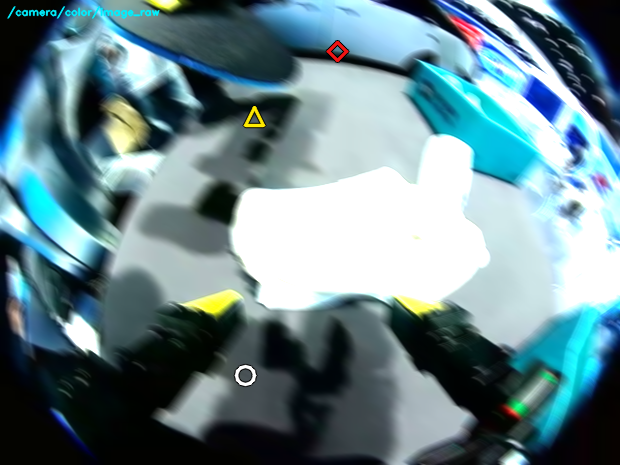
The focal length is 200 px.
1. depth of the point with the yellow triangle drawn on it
About 0.38m.
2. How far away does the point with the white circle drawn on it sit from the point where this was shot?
Close to 0.16m.
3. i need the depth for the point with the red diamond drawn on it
The camera is 1.77m from the point with the red diamond drawn on it.
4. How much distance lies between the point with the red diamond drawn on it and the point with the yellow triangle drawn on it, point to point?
It comes to 2.29m.
